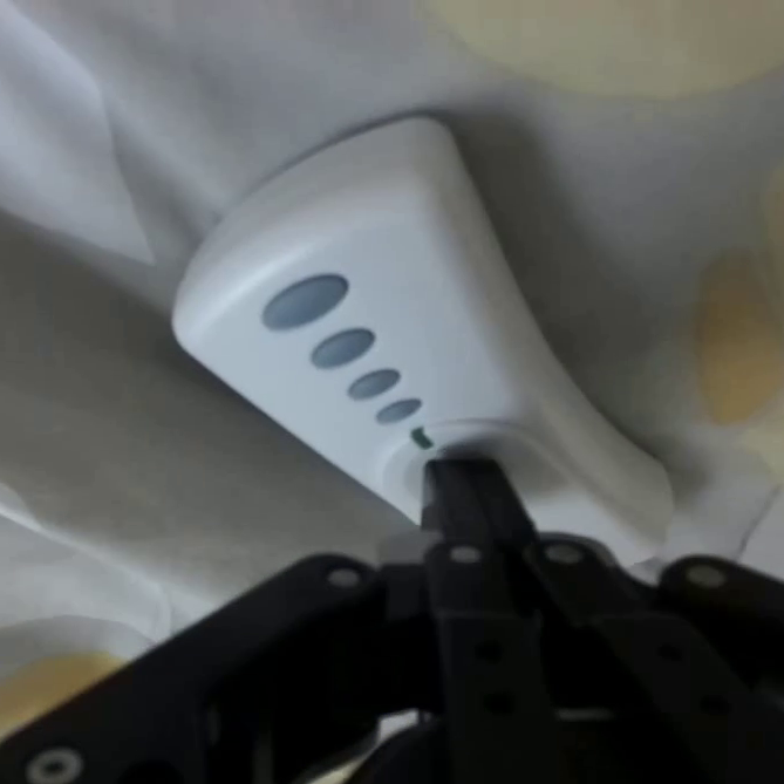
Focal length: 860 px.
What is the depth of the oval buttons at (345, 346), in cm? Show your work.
Real size ≈ 1.2 cm
Opposite edges: (313, 362), (372, 333)
Size in pixels = √((372 − 313)² + (362 − 333)²) = 66 px
Depth = focal length × real size / size in pixels = 860 × 1.2 / 66 = 15.6 cm
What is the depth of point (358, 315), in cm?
15.1
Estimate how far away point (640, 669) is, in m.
0.094
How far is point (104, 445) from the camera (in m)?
0.176
